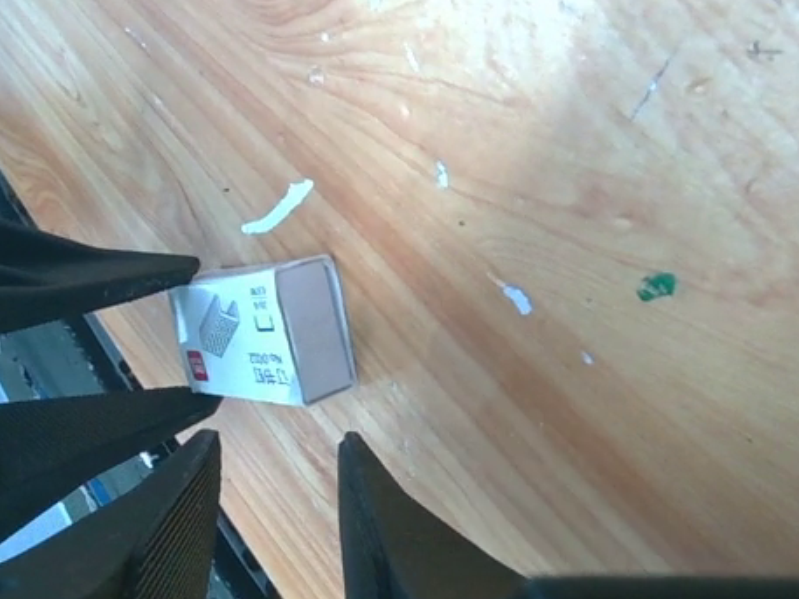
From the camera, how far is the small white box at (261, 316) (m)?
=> 0.166m.
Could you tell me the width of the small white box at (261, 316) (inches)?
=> 1.2in.
